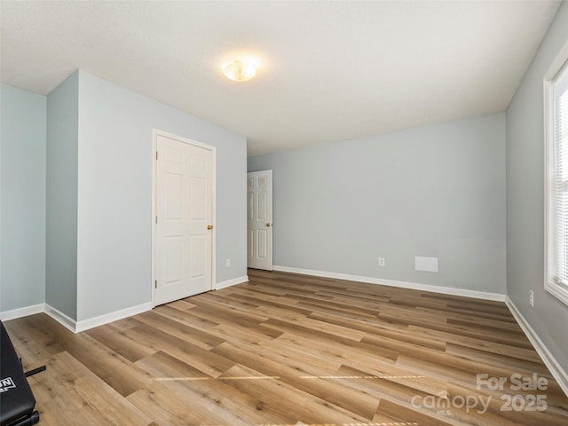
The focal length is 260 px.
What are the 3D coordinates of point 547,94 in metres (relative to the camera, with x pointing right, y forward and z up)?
(2.03, 2.03, 0.91)

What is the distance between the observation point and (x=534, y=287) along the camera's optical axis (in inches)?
91.7

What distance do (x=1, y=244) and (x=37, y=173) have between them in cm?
85

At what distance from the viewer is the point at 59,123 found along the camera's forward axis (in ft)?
9.57

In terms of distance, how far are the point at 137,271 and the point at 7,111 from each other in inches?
87.3

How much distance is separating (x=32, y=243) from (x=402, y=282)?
16.4 feet

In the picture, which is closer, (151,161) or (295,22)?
(295,22)

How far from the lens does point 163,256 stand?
337 centimetres

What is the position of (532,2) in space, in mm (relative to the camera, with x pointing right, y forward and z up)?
(1639, 1746, 1393)

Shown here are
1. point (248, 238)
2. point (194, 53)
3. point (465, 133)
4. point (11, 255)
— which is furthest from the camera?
point (248, 238)

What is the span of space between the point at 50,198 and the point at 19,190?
0.98 feet

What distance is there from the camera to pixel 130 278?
9.84 feet

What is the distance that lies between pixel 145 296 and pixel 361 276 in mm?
3346

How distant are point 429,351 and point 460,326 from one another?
0.80m

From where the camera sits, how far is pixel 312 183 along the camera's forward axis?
522 centimetres

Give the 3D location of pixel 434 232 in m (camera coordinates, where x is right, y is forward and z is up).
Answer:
(2.29, 4.02, -0.29)

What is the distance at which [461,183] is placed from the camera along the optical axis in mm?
3840

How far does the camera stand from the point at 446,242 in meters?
3.93

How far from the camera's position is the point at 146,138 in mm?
3188

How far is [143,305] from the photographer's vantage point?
310 cm

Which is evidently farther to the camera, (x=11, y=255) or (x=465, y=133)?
(x=465, y=133)

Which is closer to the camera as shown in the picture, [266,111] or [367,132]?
[266,111]

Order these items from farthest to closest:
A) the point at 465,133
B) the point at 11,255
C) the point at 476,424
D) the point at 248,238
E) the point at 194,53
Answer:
the point at 248,238, the point at 465,133, the point at 11,255, the point at 194,53, the point at 476,424
